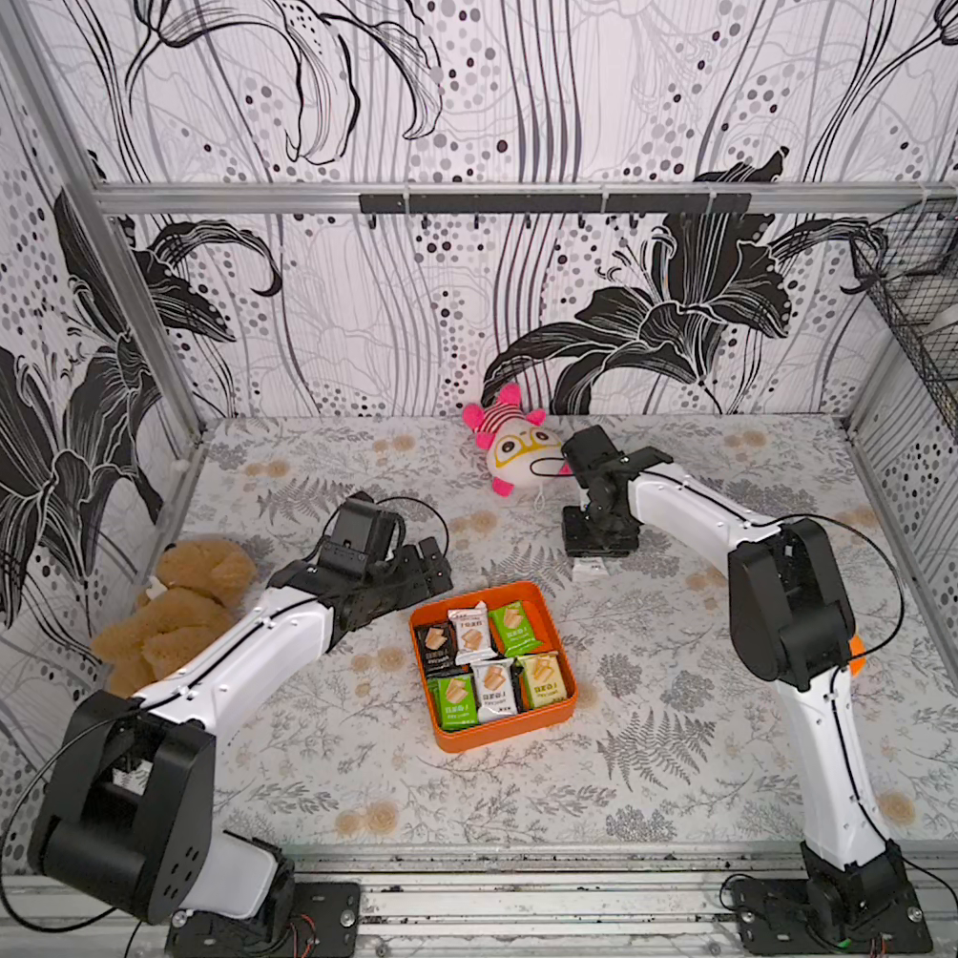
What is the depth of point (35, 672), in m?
0.864
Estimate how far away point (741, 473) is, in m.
1.166
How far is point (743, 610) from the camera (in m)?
0.619
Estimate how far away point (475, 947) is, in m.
0.738
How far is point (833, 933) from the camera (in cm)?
67.7
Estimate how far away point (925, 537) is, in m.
1.092
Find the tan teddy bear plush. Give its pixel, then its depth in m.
(199, 579), 0.930 m
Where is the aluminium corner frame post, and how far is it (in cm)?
(117, 263), 99.5 cm
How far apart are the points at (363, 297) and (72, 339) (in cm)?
40.1
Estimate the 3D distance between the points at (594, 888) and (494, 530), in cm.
50.7
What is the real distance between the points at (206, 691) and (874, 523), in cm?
101.6
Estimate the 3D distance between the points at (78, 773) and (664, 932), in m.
0.618
